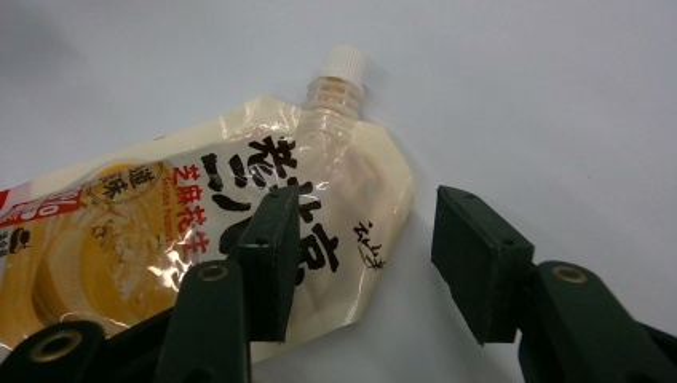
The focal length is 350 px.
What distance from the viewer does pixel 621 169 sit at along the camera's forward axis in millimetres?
125

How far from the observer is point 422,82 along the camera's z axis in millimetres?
147

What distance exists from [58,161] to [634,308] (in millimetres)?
214

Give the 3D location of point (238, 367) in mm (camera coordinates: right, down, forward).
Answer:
(-14, 24, 47)

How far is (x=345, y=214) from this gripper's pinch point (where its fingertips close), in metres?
0.006

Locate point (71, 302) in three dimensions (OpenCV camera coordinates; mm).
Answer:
(-72, 30, 93)

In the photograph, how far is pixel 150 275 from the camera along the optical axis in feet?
0.322

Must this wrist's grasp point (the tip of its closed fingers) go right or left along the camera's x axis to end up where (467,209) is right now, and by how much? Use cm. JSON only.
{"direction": "right", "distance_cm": 2.2}

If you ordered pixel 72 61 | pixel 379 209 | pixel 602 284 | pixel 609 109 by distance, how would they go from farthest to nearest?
1. pixel 72 61
2. pixel 609 109
3. pixel 379 209
4. pixel 602 284

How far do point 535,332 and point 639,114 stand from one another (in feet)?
0.398

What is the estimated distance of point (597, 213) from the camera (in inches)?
4.70

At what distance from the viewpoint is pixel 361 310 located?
3.73 inches

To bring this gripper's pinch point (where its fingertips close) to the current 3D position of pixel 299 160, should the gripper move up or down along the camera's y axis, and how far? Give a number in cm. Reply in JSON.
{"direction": "up", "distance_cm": 1.8}

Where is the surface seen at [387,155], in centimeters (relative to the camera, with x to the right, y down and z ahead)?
(1.8, -1.3, 12.4)

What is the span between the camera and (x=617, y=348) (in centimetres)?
4.8

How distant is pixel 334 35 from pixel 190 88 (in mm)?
69

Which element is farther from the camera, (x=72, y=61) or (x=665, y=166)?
(x=72, y=61)

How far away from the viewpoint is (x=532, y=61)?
0.486 feet

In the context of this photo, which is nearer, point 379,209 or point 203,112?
point 379,209

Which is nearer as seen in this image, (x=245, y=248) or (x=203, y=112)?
(x=245, y=248)

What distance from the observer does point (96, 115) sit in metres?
0.149

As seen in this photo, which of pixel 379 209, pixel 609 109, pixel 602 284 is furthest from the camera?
pixel 609 109

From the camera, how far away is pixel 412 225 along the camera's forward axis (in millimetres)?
121

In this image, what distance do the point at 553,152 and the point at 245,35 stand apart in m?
0.142

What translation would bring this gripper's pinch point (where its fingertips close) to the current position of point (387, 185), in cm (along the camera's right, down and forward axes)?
(0.8, -0.8, 0.3)

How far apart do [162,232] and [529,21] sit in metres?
0.175

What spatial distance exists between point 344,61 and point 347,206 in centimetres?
5.7
